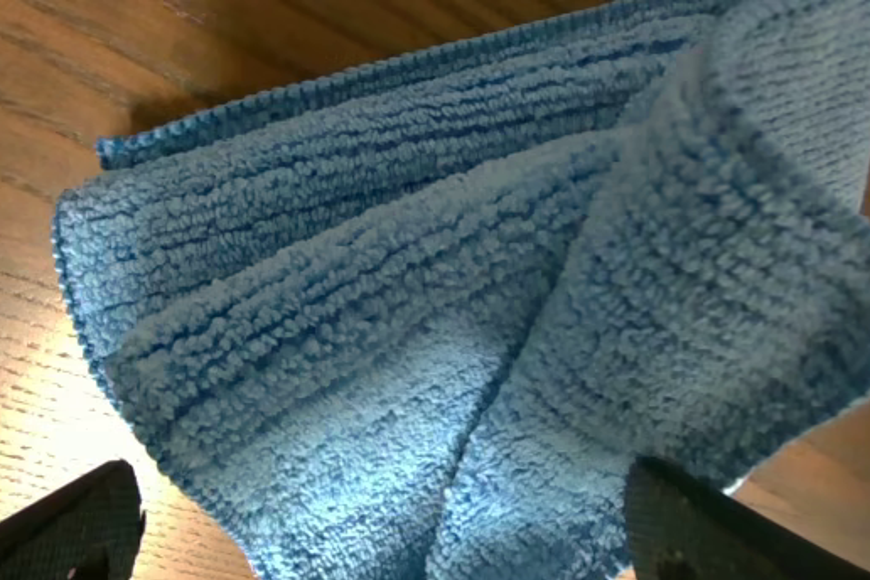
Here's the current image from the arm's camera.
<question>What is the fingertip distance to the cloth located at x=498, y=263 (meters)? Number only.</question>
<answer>0.049</answer>
